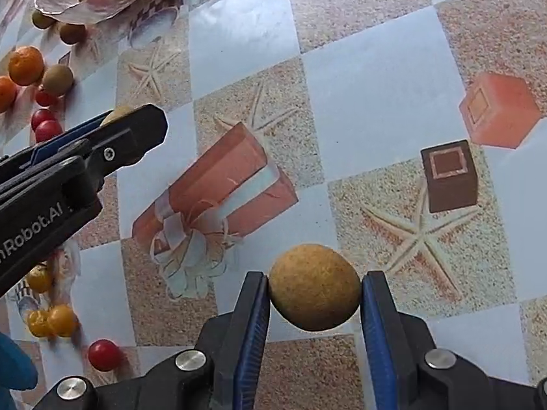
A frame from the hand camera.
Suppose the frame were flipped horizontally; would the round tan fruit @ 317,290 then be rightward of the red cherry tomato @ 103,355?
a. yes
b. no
b
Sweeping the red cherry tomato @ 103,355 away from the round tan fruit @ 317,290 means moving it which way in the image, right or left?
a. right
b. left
b
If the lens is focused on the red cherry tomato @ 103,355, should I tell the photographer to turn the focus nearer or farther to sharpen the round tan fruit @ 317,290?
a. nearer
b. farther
a
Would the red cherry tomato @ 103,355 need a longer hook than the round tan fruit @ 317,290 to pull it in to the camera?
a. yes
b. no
a
